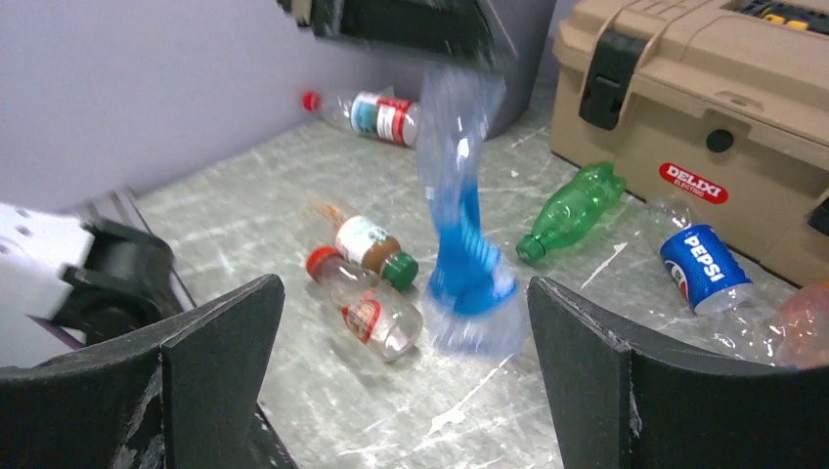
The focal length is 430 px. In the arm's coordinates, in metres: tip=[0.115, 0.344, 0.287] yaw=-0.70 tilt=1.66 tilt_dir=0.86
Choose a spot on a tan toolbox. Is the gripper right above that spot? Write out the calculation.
Tan toolbox: pixel (692, 95)
Spot straight below the gripper: below the image
Offset right in the image ≈ 0.267 m
Offset up in the image ≈ 0.301 m
Image right, in the arm's axes = (cos(yaw), sin(yaw)) = (cos(-0.70), sin(-0.70)) = (0.765, -0.644)
Image up, in the arm's axes = (-sin(yaw), cos(yaw)) = (0.644, 0.765)
Move = offset right × image right + offset up × image up = 0.267 × (0.765, -0.644) + 0.301 × (0.644, 0.765) = (0.398, 0.058) m
Target = tip + move = (0.115, 0.344) + (0.398, 0.058) = (0.513, 0.402) m
Length of the move = √(0.398² + 0.058²) = 0.402 m
Lined up (within 0.02 m)? 0.402 ≥ 0.02, so no
